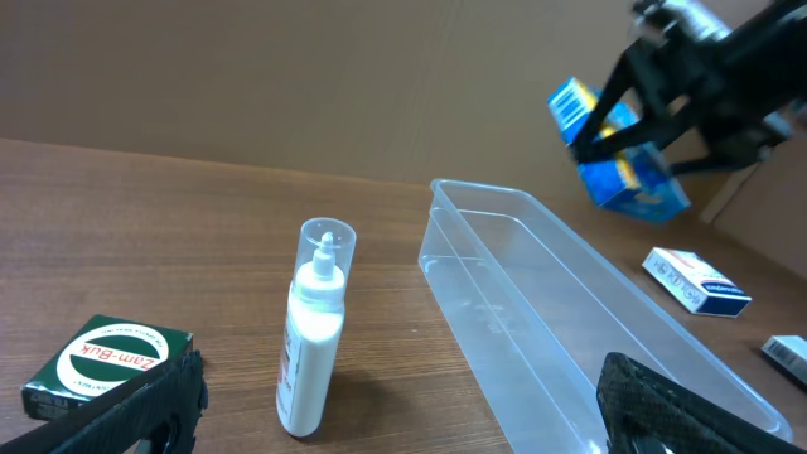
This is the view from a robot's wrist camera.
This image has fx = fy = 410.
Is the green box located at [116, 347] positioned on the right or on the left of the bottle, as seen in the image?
left
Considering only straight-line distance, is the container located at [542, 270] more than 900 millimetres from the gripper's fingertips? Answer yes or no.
no
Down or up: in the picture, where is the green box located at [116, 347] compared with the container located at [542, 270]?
down
